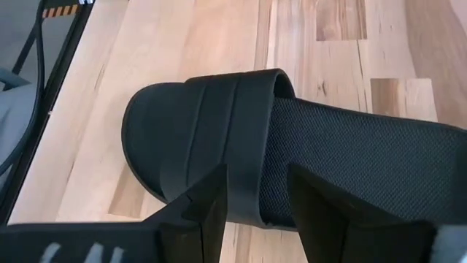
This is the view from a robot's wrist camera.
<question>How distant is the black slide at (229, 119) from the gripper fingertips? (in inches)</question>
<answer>About 1.8 inches.</answer>
